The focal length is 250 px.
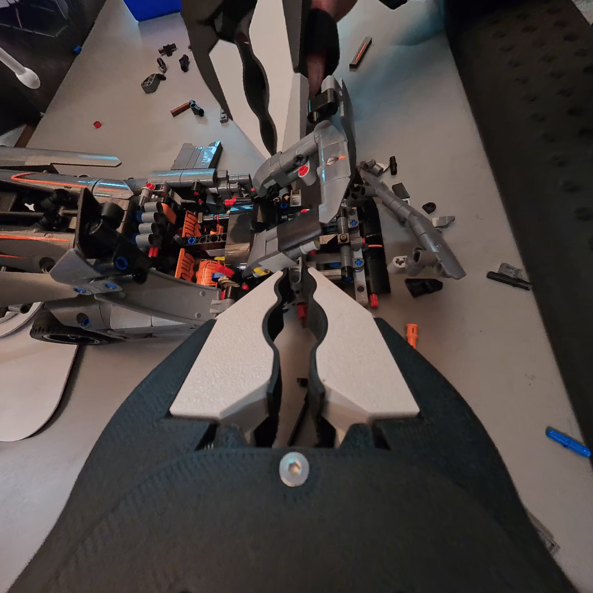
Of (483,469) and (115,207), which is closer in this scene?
(483,469)

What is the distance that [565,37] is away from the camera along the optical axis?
0.21 meters

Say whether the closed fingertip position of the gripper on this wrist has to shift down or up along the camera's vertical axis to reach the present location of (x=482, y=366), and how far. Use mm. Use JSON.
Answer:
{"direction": "down", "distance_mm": 58}

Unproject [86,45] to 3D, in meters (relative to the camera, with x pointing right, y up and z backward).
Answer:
(-0.325, 0.389, -0.386)

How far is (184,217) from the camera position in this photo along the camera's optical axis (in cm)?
17.5

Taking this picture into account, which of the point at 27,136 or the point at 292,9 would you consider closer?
the point at 292,9

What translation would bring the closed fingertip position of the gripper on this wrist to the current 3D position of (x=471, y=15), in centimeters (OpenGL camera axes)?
(16.7, 25.3, -8.6)

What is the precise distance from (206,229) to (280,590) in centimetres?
18.3

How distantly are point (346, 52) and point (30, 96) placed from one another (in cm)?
39.7

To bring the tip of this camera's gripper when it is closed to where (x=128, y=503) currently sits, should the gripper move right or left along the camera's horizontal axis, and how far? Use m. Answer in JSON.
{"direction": "left", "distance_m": 0.030}

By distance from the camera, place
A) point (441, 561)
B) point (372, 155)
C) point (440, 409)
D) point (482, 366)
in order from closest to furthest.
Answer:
point (441, 561), point (440, 409), point (482, 366), point (372, 155)

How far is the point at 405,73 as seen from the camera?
253 mm

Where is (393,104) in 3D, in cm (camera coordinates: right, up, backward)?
(9.3, 18.4, -23.9)

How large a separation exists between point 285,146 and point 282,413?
0.571ft

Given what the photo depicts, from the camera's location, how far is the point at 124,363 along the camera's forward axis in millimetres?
186

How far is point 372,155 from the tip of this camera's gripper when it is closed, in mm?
147

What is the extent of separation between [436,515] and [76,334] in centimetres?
20.3

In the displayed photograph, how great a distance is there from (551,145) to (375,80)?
0.17m

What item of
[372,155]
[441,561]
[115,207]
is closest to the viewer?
[441,561]

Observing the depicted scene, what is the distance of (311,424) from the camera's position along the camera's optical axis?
0.15 m

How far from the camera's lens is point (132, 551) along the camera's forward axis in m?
0.04

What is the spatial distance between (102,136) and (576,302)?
46.0 centimetres

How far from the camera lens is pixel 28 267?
125 mm

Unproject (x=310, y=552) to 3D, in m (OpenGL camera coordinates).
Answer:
(0.002, -0.041, -0.040)

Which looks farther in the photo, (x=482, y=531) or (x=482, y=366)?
(x=482, y=366)

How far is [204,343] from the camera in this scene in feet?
0.28

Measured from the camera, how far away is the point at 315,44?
0.516ft
